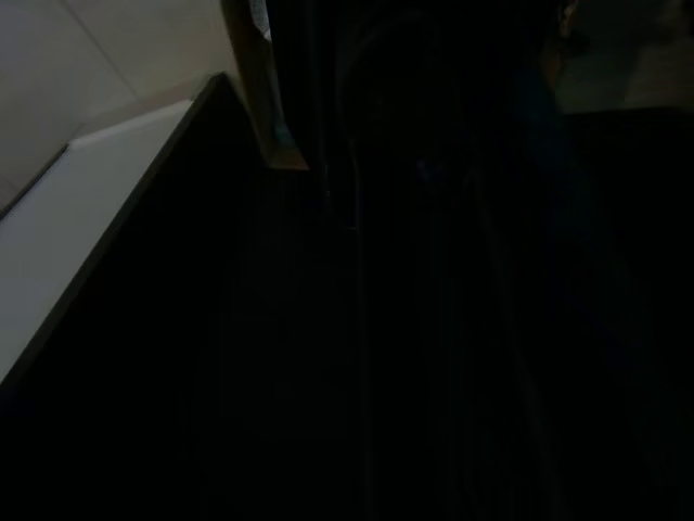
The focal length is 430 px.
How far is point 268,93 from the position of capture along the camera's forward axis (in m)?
0.625

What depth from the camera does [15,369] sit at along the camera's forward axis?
14.07 inches

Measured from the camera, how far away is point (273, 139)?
66.3 centimetres

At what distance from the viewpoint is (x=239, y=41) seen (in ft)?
1.747

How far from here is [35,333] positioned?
0.382 metres

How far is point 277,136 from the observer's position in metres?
0.663

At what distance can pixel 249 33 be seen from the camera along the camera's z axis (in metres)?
0.540

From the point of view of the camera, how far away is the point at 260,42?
1.850 ft

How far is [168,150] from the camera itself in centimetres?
55.4
